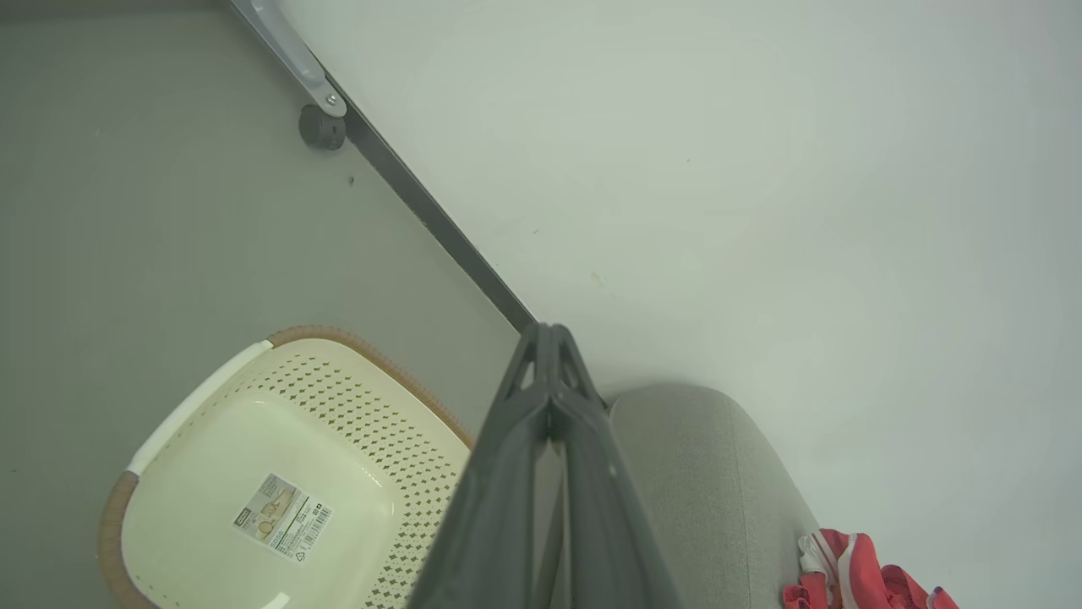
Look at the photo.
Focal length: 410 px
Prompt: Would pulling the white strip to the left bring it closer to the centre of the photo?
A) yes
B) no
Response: B)

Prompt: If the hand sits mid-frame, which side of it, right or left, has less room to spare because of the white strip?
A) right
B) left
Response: B)

